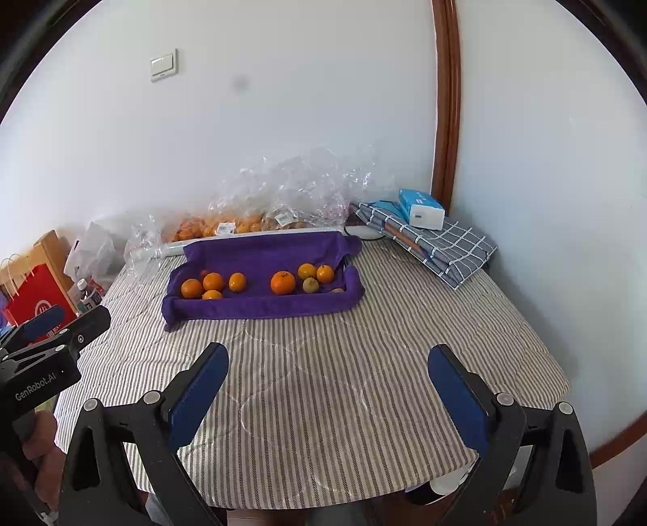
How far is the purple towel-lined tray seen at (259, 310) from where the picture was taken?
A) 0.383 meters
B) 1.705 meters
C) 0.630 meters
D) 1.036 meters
A
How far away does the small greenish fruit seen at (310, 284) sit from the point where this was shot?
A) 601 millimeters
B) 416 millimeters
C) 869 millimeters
B
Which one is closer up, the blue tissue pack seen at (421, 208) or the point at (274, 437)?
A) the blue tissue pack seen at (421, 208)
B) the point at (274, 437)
B
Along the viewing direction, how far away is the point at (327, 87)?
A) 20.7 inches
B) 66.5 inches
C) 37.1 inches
A
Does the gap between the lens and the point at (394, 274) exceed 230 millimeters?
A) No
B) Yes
B
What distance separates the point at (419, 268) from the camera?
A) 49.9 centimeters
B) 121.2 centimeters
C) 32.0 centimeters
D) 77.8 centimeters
A
